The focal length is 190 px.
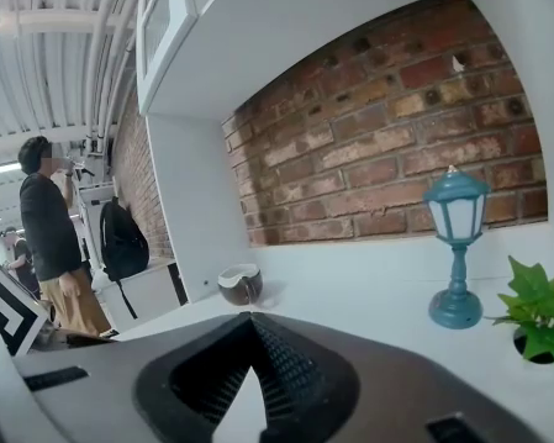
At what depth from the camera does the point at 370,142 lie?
39.2 cm

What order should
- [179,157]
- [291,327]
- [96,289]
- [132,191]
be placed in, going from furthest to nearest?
[132,191], [96,289], [179,157], [291,327]

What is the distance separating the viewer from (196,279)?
0.44 meters

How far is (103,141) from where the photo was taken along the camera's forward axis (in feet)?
6.59

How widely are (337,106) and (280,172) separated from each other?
0.24m

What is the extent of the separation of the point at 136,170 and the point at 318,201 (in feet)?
6.45

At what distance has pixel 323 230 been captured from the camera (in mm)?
512

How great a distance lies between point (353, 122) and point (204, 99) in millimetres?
381

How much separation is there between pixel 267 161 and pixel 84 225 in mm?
2692

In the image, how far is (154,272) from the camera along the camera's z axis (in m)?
1.09

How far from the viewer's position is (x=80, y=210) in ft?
5.68

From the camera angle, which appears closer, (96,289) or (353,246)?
(353,246)

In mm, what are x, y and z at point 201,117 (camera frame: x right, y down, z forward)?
(-225, -323, 503)

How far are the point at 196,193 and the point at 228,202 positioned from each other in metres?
0.11

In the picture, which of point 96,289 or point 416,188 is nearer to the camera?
point 416,188

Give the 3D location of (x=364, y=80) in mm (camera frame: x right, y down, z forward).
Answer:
(210, -319, 358)

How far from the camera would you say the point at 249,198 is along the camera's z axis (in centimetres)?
65.5

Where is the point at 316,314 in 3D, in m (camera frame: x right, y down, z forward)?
(0.070, 0.158, 0.302)

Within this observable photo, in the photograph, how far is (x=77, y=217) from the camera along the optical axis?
1.93 m

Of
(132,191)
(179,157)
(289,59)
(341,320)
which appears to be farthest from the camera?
(132,191)

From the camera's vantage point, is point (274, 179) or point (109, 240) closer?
point (274, 179)

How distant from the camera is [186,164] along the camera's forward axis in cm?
45.7

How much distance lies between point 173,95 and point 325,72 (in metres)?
0.38
